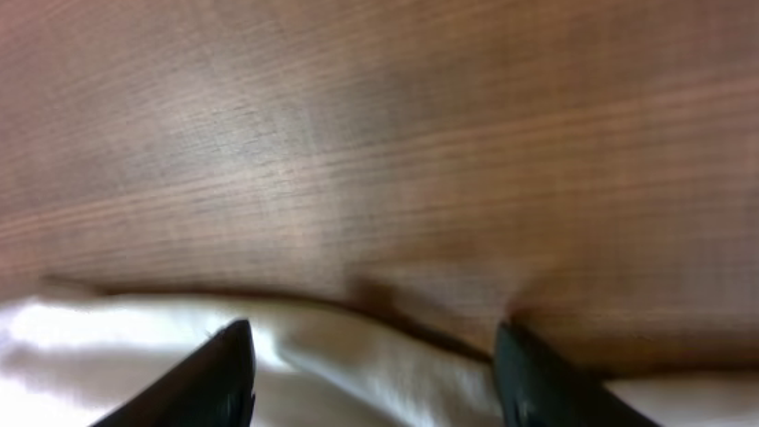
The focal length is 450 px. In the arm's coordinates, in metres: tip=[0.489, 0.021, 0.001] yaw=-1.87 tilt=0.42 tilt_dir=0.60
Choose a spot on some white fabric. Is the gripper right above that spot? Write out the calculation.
White fabric: pixel (55, 356)
Spot straight below the gripper: (402, 314)
Error right in the picture ≈ -0.132 m
Error up in the picture ≈ -0.042 m
Picture right, in the arm's axes = (cos(yaw), sin(yaw)) = (cos(-1.87), sin(-1.87)) = (-0.295, -0.956)
Picture up, in the arm's axes = (-sin(yaw), cos(yaw)) = (0.956, -0.295)
Move = error right × picture right + error up × picture up = -0.132 × (-0.295, -0.956) + (-0.042) × (0.956, -0.295) = (-0.001, 0.139) m
Goal = tip + move = (0.489, 0.021) + (-0.001, 0.139) = (0.488, 0.160) m
Distance to move = √((-0.001)² + 0.139²) = 0.139 m
Lined up (within 0.02 m)? 0.139 ≥ 0.02, so no
